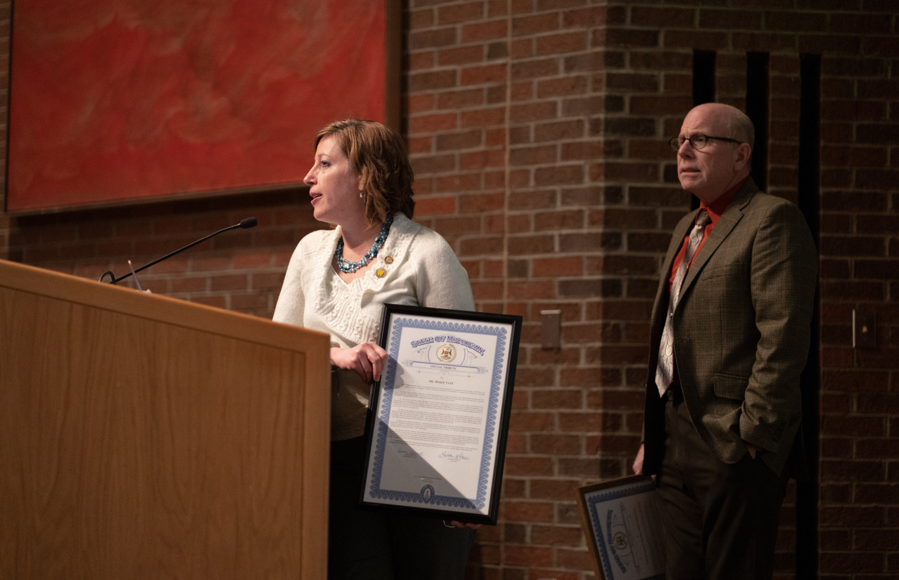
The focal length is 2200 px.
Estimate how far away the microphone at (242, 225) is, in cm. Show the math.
Edges: (100, 281), (257, 221)
Physical size parallel to the image plane ~ 38.7 cm
Apparent size = sqrt((257 - 100)**2 + (281 - 221)**2) = 168 px
Distance = focal length * physical size / apparent size = 2200 * 38.7 / 168 = 506.8 cm
